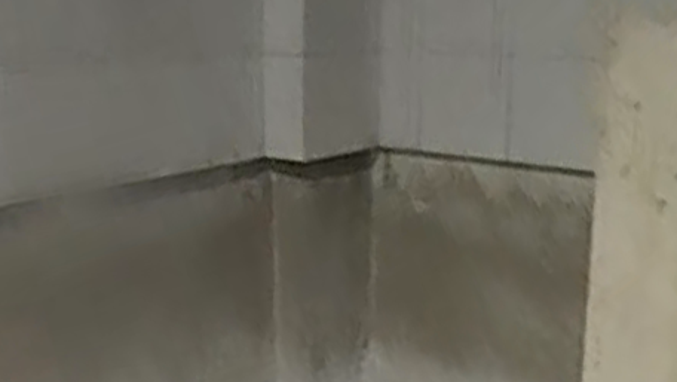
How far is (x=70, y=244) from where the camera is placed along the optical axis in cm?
140.1

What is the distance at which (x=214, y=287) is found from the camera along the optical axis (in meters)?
1.544

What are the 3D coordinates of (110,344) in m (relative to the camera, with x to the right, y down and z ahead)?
(-0.334, 0.224, 1.453)

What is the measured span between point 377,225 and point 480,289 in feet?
0.609

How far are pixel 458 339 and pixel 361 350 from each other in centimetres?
16.1

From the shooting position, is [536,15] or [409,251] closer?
[536,15]

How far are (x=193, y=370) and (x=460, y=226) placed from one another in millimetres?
457

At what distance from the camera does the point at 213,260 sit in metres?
1.511

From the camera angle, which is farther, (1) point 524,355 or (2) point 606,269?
(1) point 524,355

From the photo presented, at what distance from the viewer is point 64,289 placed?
141.4 cm

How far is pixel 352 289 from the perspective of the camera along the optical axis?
5.291 feet

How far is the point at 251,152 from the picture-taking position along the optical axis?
138.3 centimetres

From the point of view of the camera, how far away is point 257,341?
1.606m

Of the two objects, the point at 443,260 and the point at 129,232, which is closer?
the point at 129,232

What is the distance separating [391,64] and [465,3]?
0.437 feet

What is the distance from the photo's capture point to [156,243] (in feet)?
4.750

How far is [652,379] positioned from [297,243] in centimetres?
55.0

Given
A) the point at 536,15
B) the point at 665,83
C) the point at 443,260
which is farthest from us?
the point at 443,260

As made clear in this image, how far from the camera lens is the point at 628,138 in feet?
4.149

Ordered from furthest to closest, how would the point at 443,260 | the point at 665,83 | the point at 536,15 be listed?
the point at 443,260
the point at 536,15
the point at 665,83

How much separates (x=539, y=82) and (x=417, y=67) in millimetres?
173

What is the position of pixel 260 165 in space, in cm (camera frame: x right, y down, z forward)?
(-10.9, -3.5, 140.3)

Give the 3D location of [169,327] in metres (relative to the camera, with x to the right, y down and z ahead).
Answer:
(-0.244, 0.198, 1.439)
